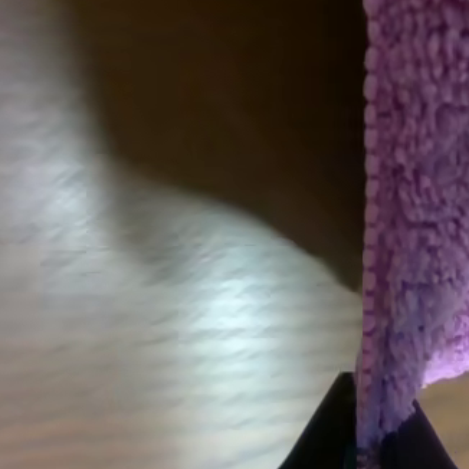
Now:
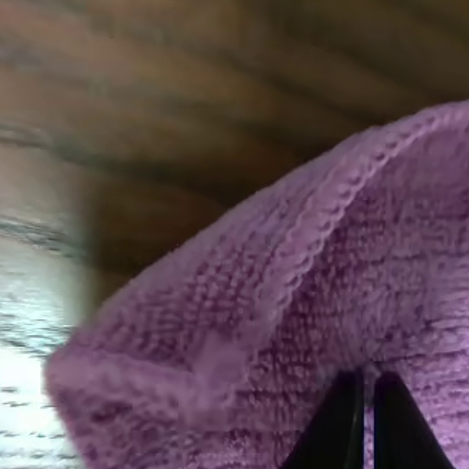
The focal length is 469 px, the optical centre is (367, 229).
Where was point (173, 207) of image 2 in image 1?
out of view
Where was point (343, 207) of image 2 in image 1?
moved
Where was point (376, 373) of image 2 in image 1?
moved
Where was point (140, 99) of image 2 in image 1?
out of view
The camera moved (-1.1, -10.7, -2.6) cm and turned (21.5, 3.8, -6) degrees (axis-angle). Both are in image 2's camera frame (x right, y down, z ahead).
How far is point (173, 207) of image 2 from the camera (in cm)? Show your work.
Same point in image 1: out of view, so can't triangulate
Estimated depth ≈ 8.3 cm
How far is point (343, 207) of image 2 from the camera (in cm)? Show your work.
Same point in image 1: it moved, so can't triangulate
Estimated depth ≈ 6.9 cm
